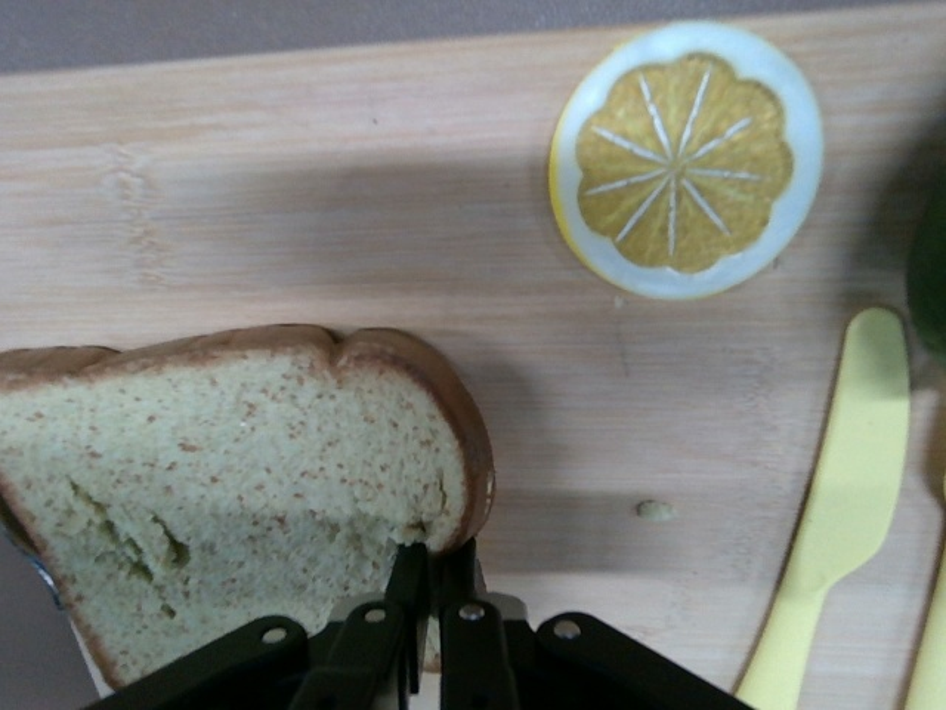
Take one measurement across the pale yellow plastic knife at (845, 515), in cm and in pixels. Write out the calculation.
Actual size ≈ 2.3 cm
Edges: (805, 503), (888, 529)
Size in pixels = √((888 - 805)² + (529 - 503)²) = 87 px
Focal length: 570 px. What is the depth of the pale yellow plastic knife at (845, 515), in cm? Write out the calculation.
Distance = focal length × actual size / size in pixels = 570 × 2.3 / 87 = 15.1 cm
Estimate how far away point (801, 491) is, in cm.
15.4
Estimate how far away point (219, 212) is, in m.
0.144
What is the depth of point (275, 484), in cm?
14.8
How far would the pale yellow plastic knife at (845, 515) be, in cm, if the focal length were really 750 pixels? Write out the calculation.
Distance = focal length × actual size / size in pixels = 750 × 2.3 / 87 = 19.8 cm
